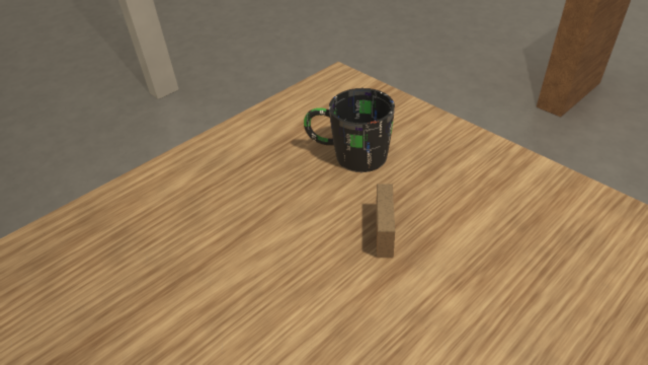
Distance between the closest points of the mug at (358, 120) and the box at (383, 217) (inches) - 2.7 inches
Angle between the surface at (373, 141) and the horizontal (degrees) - 86°
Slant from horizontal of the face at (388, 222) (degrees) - 1°
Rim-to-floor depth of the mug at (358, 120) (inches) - 3.3 inches
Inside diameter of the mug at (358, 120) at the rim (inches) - 3.1 inches
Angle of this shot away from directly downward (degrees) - 48°
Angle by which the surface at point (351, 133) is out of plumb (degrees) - 3°
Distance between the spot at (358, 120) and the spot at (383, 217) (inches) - 8.0 inches
